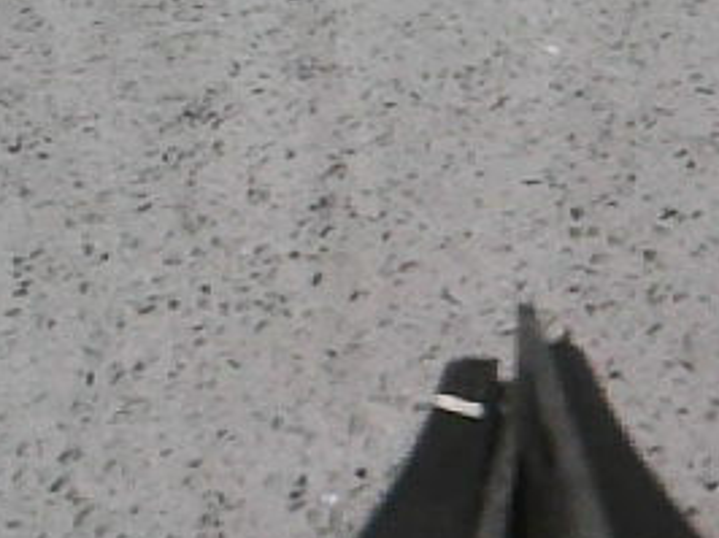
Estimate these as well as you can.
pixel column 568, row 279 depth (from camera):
201 mm
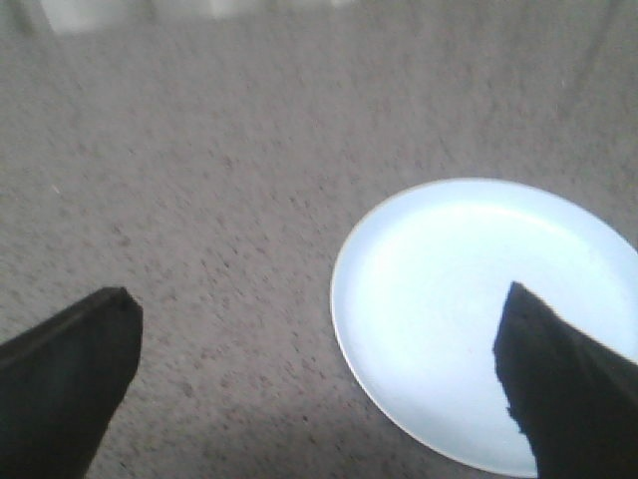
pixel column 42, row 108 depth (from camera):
435 mm
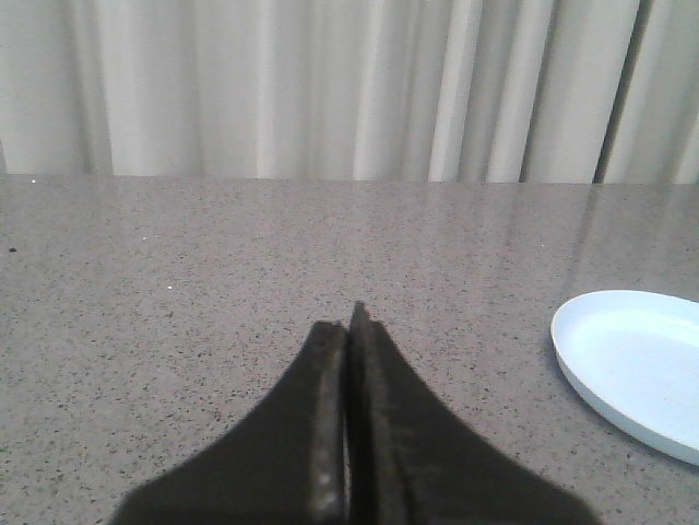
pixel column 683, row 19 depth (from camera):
689 mm
